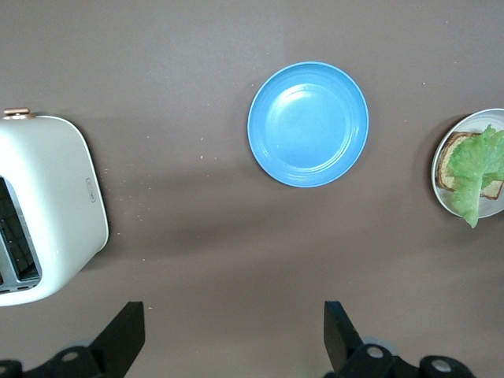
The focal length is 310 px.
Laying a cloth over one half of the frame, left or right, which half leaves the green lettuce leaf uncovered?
Left.
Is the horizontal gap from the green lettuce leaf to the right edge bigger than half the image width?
No.
